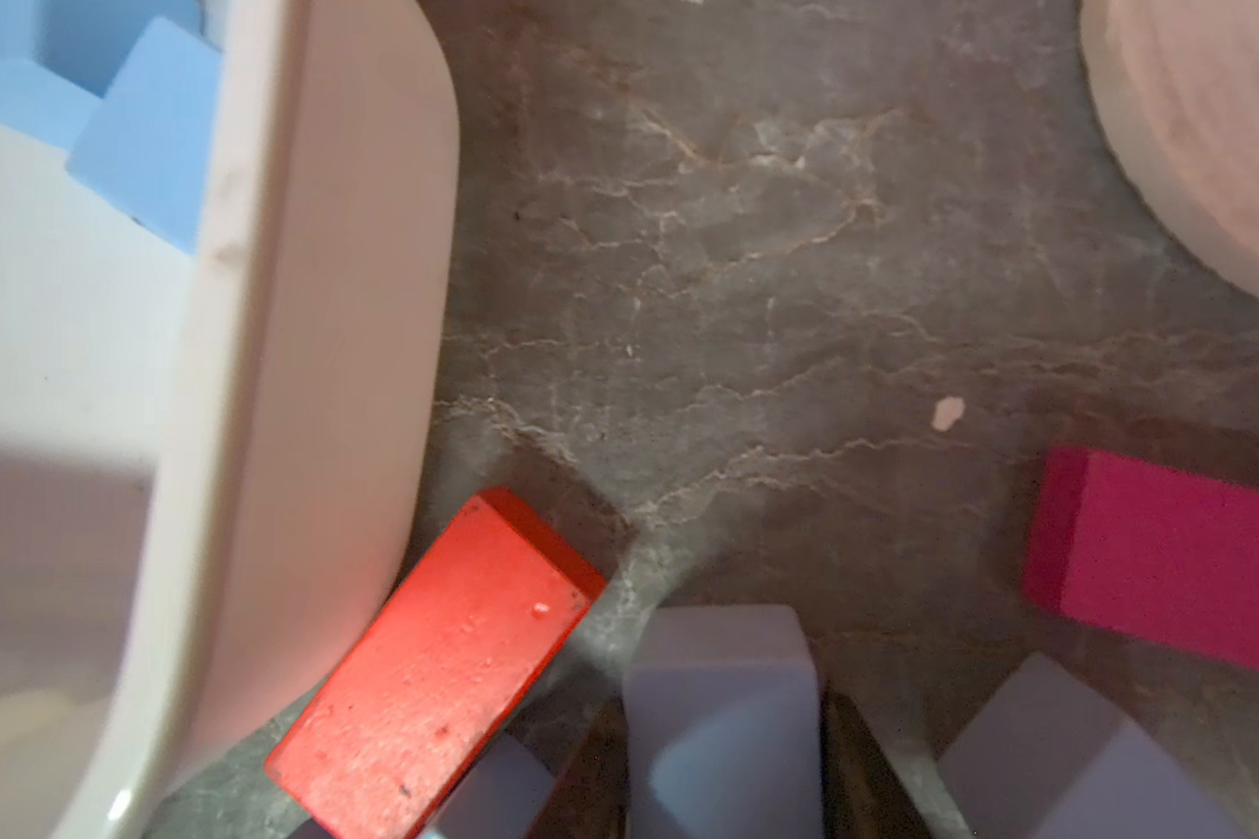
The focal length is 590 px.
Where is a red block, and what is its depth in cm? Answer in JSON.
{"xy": [412, 704], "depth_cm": 10.5}
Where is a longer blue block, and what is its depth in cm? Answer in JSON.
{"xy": [140, 151], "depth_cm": 9.3}
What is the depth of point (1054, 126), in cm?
12.1
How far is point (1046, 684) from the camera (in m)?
0.10
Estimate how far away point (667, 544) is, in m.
0.12
